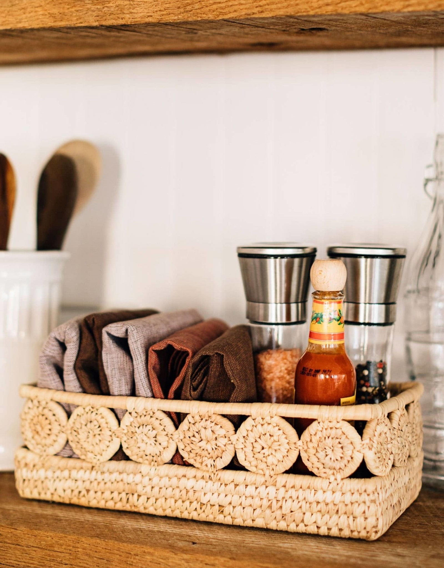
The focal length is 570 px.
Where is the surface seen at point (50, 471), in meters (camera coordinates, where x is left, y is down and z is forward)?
(0.20, 0.22, 0.68)

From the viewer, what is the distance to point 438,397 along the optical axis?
0.77m

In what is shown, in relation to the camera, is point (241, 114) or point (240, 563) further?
point (241, 114)

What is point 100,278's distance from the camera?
96 centimetres

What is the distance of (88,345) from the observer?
68cm

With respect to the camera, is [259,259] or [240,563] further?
[259,259]

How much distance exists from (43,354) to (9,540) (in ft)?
0.67

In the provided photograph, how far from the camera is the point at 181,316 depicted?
776mm

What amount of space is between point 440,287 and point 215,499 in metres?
0.40

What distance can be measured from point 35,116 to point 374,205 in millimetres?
587

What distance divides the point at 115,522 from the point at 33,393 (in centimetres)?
18

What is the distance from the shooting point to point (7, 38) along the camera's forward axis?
2.49 feet

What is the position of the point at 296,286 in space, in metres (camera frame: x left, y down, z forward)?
(-0.09, 0.00, 0.68)

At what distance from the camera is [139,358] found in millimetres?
658

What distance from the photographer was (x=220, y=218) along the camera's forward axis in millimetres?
906

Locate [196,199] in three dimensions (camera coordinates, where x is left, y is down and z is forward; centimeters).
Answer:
(4, -14, 92)

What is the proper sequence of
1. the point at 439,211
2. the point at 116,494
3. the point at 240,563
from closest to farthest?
the point at 240,563
the point at 116,494
the point at 439,211

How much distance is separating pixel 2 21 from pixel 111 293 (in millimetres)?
435

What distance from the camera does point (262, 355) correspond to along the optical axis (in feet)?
2.27

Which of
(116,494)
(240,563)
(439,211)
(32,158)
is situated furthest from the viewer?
(32,158)

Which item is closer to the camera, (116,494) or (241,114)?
(116,494)

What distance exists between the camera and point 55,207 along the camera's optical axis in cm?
82

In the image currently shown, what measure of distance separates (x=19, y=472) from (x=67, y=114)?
584mm
